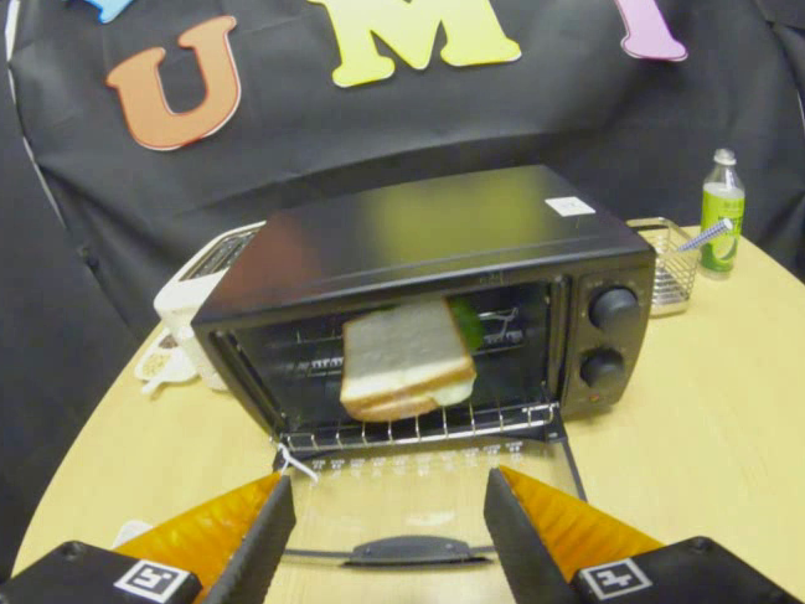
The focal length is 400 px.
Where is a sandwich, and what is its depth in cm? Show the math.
Pixel: (411, 344)
Edges: (344, 370), (470, 349)
Apparent size = sqrt((470 - 344)^2 + (370 - 349)^2) = 128 px
Real size: about 9.4 cm
Distance from the camera = focal length * real size / apparent size = 400 * 9.4 / 128 = 29.4 cm
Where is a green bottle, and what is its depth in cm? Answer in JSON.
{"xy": [713, 266], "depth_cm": 39.4}
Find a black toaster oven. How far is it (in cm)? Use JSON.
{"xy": [494, 241], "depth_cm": 24.5}
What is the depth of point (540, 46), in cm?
49.4
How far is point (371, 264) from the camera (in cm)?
25.0
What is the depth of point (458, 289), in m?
0.226
